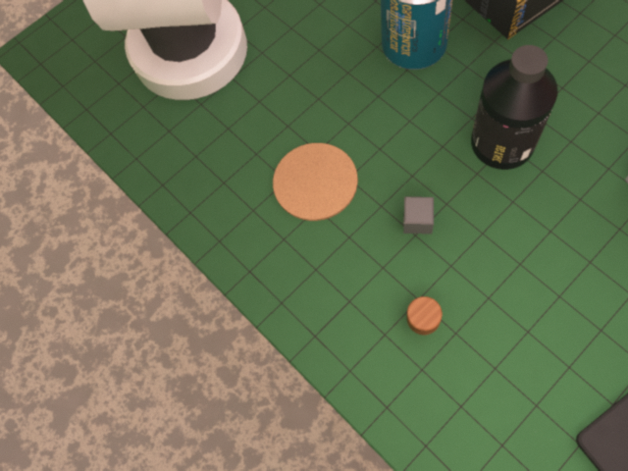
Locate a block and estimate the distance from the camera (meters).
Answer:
(418, 215), 0.579 meters

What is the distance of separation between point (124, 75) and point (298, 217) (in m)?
0.282

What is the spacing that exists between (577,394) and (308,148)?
35.7 cm

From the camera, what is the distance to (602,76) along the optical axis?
643 mm

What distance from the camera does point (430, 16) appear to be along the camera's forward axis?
59.3 cm

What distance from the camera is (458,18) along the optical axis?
0.693 m

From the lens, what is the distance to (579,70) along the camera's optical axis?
649 mm

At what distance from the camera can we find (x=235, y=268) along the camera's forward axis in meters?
0.613

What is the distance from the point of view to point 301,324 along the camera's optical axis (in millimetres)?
584

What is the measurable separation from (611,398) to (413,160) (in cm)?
29.6

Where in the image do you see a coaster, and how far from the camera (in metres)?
(315, 182), 0.634 metres

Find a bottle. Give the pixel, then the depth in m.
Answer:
(513, 109), 0.526 m

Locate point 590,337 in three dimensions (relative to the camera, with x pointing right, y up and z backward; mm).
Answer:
(255, -94, -545)

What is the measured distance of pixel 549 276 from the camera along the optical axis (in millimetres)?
571

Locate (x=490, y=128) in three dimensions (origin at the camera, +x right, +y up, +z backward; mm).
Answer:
(166, 101, -563)

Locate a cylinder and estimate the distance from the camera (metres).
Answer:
(424,315), 0.550 metres

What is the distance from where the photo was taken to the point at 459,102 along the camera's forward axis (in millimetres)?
652

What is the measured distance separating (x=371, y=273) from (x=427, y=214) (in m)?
0.079
